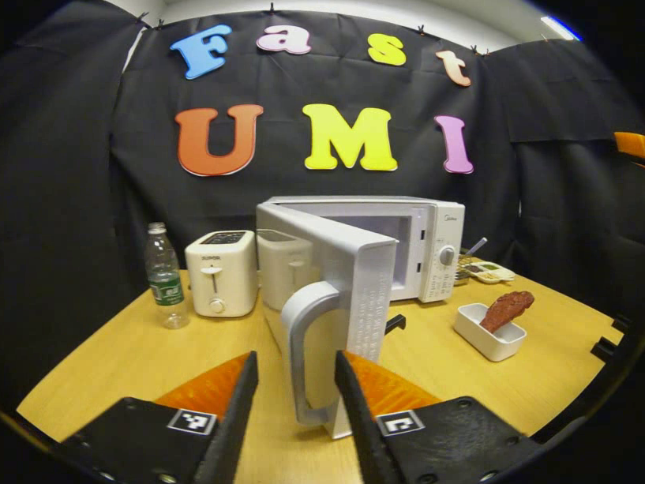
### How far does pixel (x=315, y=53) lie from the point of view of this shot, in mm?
737

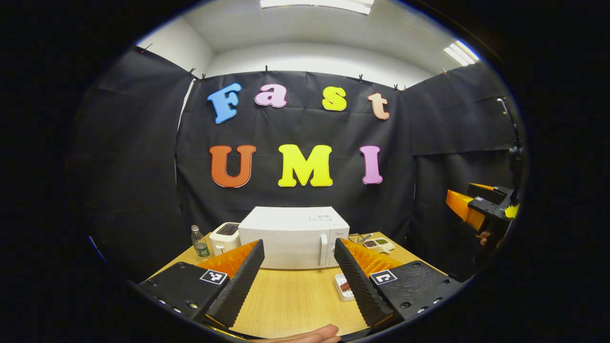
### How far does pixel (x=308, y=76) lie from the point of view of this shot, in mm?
938

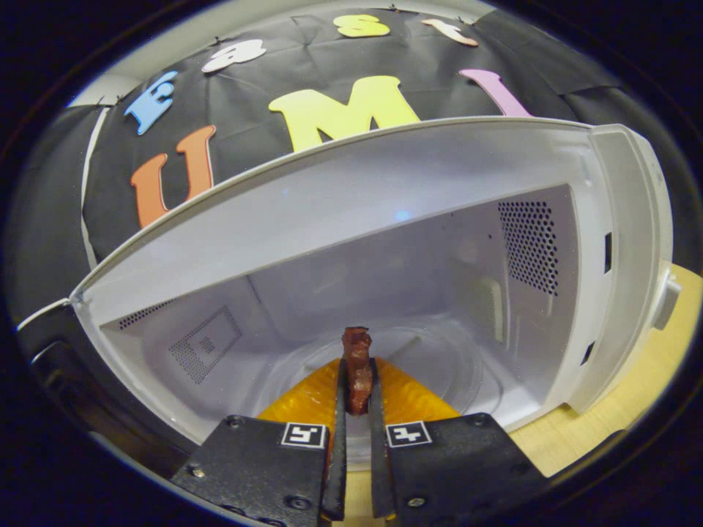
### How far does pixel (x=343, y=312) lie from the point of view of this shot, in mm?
337

